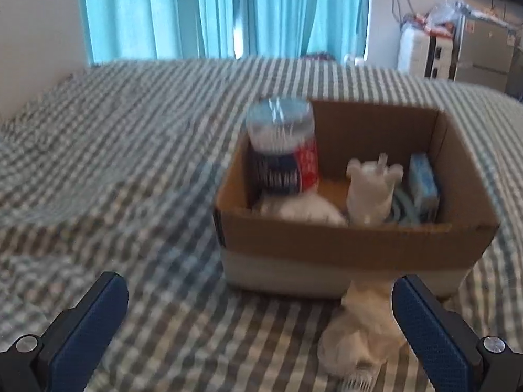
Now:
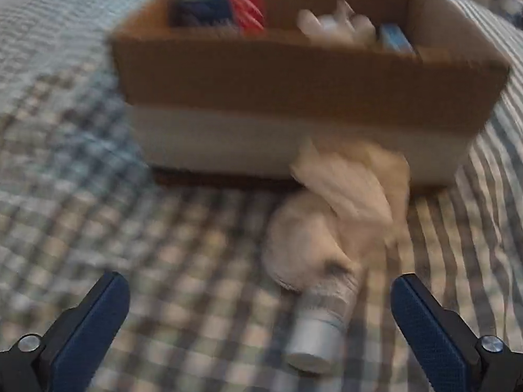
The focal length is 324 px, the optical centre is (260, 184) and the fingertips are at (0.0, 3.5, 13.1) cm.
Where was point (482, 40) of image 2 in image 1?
[482, 195]
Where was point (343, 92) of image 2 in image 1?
[378, 255]
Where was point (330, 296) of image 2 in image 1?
[361, 381]
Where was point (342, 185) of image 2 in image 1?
[372, 313]
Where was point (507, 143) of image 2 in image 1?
[505, 251]
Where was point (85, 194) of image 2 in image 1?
[182, 302]
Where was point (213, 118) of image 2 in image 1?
[289, 266]
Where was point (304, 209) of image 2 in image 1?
[346, 324]
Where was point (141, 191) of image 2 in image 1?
[226, 301]
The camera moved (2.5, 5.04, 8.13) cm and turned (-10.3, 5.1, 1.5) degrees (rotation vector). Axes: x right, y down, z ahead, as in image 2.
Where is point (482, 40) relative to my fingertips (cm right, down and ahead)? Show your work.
Same point in image 1: (482, 195)
Lens distortion: too large to triangulate
Depth: about 15.1 cm
Right of the camera: about 13.9 cm
Down from the camera: about -9.0 cm
From the fingertips = (right, down, depth) - fingertips = (13.9, -9.0, 15.1) - (0.0, 3.5, 13.1) = (13.9, -12.5, 2.0) cm
Between the fingers? no
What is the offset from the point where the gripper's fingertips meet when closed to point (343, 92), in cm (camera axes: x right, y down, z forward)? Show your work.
Same point in image 1: (378, 255)
Lens distortion: too large to triangulate
Depth: about 14.3 cm
Right of the camera: about 3.9 cm
Down from the camera: about -4.3 cm
From the fingertips = (right, down, depth) - fingertips = (3.9, -4.3, 14.3) - (0.0, 3.5, 13.1) = (3.9, -7.8, 1.2) cm
Between the fingers? no
